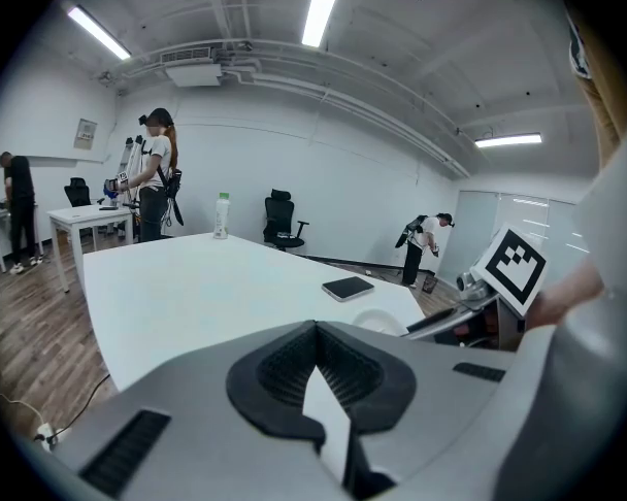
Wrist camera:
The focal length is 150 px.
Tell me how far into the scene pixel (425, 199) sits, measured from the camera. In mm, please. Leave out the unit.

3189

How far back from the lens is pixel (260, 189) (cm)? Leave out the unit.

248.2

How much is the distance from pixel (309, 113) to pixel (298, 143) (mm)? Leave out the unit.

643

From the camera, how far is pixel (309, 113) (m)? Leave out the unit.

2.244

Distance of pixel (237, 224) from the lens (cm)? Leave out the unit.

256.8

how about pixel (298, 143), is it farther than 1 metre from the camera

Yes.

